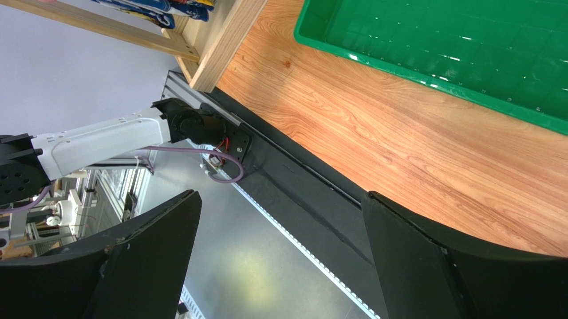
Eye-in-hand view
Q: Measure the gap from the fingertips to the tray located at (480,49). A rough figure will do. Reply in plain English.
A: Measured at the fingertips, my distance to the tray located at (480,49) is 34 cm.
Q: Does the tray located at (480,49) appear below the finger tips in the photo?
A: No.
